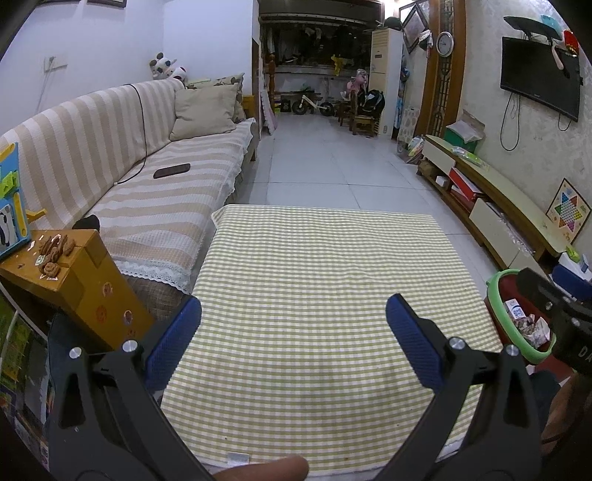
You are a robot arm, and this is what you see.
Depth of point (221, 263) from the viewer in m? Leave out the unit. 0.39
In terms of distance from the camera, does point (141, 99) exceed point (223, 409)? yes
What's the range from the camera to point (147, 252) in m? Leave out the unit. 0.47
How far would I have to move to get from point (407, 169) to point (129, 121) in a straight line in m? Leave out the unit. 2.30
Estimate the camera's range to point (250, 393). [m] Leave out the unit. 0.22
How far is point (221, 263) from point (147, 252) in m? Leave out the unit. 0.24
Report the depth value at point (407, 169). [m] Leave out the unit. 2.02
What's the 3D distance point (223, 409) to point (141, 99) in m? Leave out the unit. 1.42
